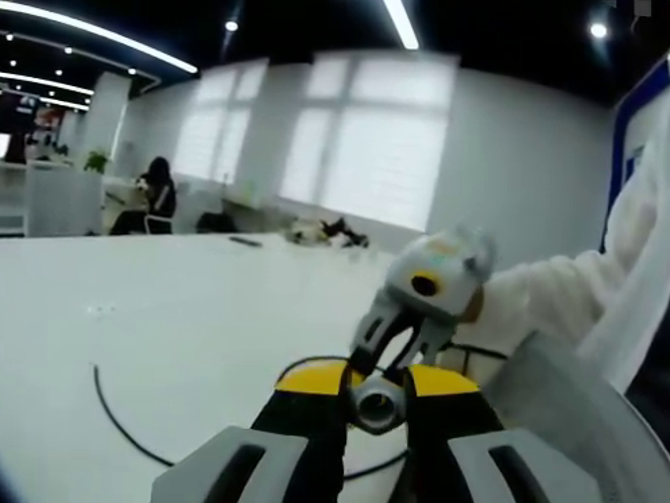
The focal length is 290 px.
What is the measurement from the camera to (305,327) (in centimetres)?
67.6

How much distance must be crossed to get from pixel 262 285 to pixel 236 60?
3.82 m

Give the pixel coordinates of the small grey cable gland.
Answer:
(378, 401)

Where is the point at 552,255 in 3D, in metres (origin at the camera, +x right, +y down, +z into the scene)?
(1.866, 0.060, 1.956)

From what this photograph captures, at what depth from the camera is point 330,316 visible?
0.77 m

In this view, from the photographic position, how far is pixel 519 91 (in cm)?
193.8

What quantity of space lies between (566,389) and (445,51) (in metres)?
3.04

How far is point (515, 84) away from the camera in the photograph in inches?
76.54

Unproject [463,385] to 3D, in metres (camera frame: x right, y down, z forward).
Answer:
(0.042, 0.046, 0.082)

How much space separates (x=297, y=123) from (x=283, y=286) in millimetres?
2464

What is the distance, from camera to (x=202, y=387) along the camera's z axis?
373 mm

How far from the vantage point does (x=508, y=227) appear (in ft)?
6.93

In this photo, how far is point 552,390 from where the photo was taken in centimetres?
19.3

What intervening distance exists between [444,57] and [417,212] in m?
1.63

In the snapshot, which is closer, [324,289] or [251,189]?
[324,289]

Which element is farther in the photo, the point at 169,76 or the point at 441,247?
the point at 169,76

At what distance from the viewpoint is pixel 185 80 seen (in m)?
3.68

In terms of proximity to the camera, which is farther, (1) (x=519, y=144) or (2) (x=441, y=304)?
(1) (x=519, y=144)
